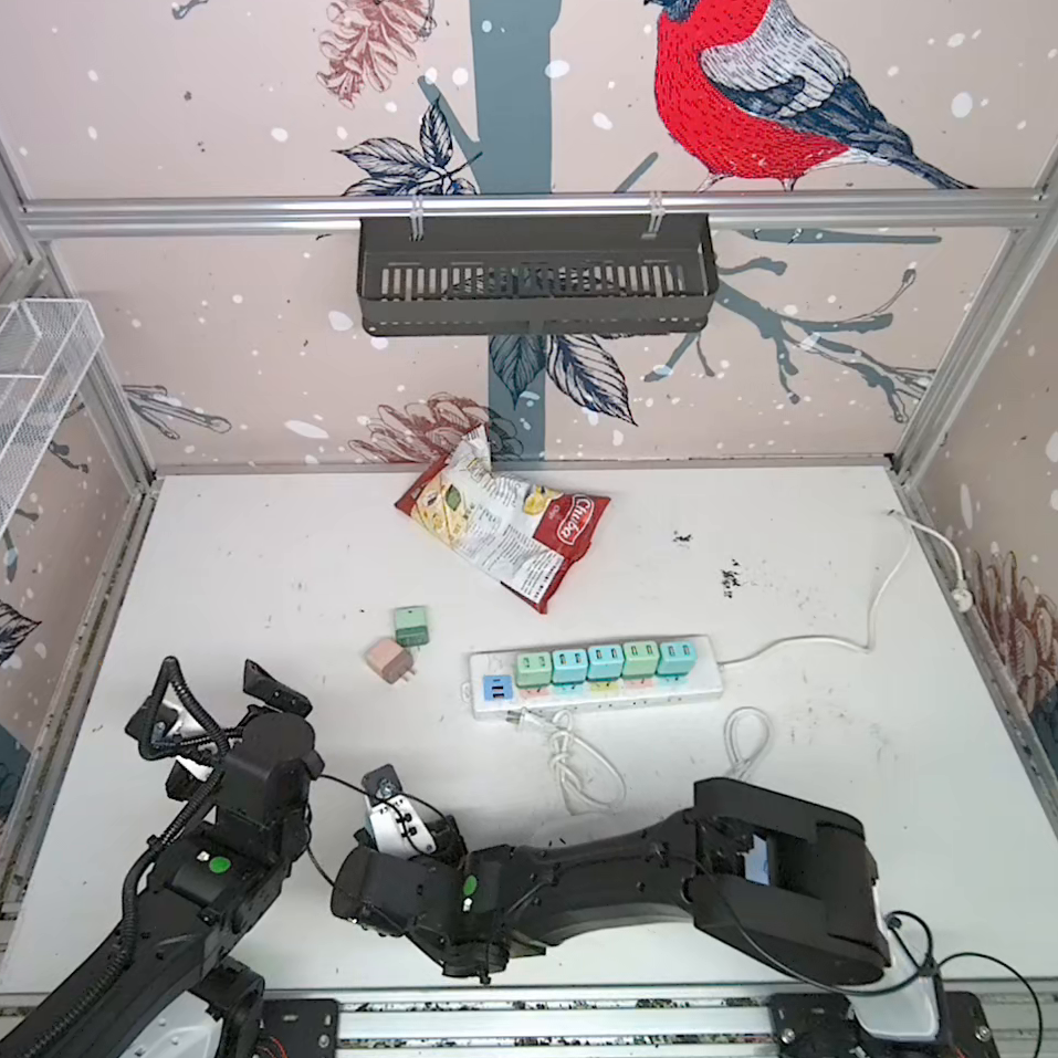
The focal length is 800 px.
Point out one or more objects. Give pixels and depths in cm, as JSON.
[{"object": "black hanging wire basket", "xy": [546, 274], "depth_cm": 107.6}]
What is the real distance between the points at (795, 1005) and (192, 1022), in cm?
54.3
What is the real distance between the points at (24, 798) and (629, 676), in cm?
73.5
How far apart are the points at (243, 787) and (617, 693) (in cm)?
48.2
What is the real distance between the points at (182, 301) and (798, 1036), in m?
1.082
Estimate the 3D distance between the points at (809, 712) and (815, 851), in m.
0.489
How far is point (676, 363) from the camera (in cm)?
115.3
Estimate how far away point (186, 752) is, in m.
0.681
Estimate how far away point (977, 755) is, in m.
0.927
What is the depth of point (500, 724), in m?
0.956
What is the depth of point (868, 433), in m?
1.219
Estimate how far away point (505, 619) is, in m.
1.062
